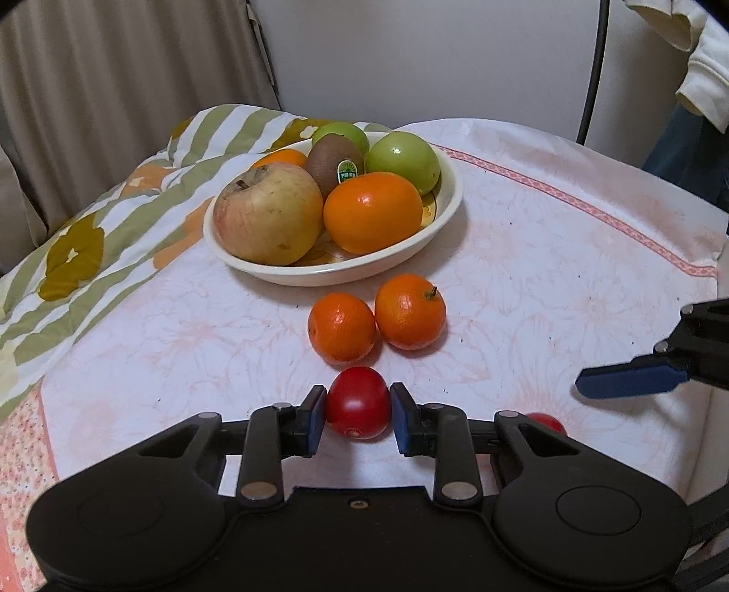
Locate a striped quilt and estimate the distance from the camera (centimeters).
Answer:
(90, 237), 60.2 centimeters

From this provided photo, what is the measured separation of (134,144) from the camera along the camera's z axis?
897 millimetres

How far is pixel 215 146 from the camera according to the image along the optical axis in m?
0.827

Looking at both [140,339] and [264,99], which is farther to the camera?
[264,99]

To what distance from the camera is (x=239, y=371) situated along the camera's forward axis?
0.184 meters

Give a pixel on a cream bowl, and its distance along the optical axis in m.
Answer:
(347, 271), 0.183 m

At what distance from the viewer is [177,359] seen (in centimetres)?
19.4

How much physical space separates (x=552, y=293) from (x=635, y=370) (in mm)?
88

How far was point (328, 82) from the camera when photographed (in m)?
0.946

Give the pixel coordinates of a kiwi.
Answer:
[336,165]

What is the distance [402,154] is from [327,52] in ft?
3.188

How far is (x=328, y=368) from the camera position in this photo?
179 millimetres

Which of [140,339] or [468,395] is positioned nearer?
[468,395]

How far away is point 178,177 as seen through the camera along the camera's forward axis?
2.229ft

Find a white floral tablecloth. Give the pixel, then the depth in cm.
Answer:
[547,254], 20.9 cm

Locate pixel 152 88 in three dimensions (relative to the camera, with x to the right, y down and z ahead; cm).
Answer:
(-72.0, -79.7, 82.3)

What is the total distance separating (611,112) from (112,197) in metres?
1.364

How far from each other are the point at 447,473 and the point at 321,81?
1237 millimetres

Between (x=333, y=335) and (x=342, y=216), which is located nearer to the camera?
(x=333, y=335)

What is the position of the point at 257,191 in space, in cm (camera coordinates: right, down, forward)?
(-5.7, -7.0, 17.6)

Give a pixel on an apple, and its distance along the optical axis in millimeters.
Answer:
(267, 212), 174 millimeters

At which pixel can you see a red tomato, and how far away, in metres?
(358, 402), 0.136 metres

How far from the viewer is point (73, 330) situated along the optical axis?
488 mm
